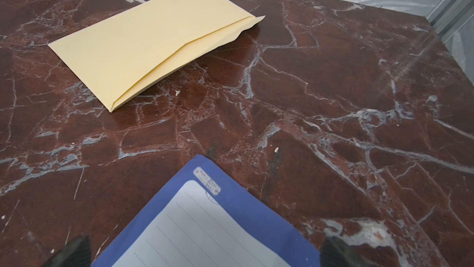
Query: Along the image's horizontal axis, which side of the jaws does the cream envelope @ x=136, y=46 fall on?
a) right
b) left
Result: b) left
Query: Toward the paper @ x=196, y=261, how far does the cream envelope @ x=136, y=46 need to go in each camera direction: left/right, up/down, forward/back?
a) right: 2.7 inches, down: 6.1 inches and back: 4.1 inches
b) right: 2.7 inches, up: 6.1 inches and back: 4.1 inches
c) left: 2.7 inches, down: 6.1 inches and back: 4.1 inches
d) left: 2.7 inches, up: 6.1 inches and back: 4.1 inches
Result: a) right: 2.7 inches, down: 6.1 inches and back: 4.1 inches
